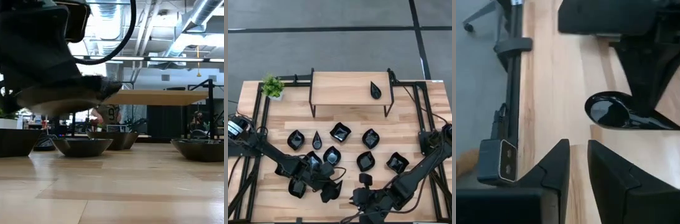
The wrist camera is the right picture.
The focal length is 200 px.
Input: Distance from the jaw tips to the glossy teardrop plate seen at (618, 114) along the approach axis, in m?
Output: 0.112
